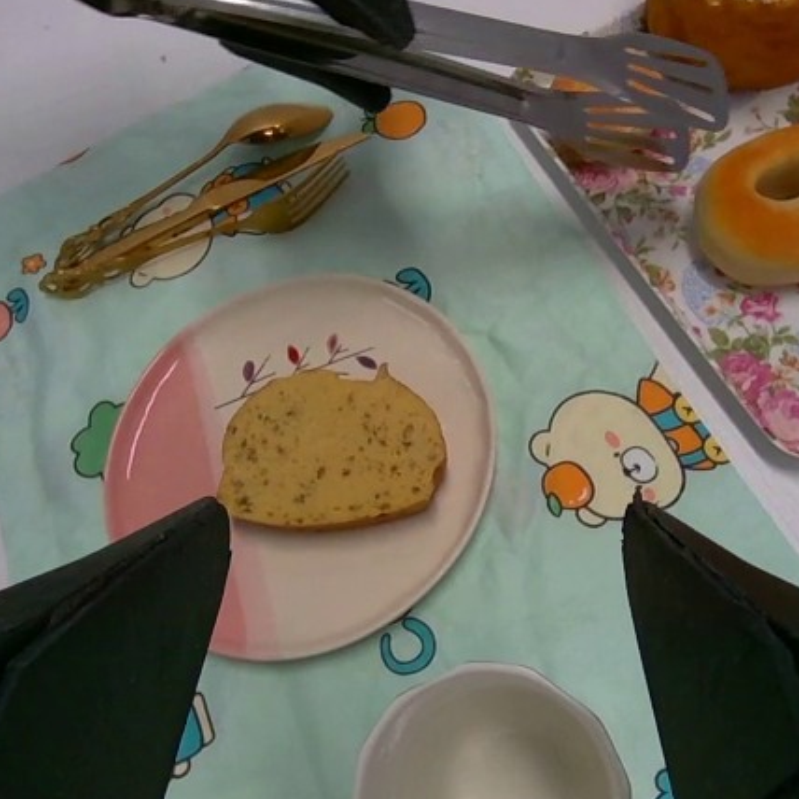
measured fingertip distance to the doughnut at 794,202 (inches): 11.6
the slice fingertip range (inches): 8.3
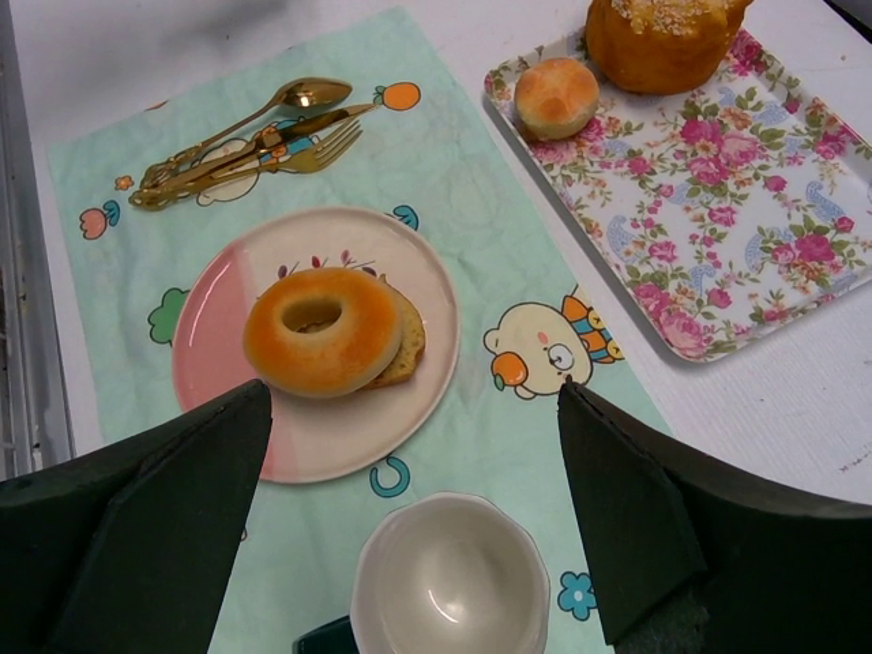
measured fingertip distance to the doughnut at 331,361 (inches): 6.6
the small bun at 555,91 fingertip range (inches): 13.3
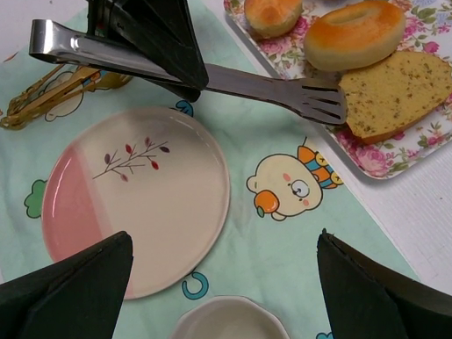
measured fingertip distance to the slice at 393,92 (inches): 10.5
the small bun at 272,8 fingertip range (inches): 12.7
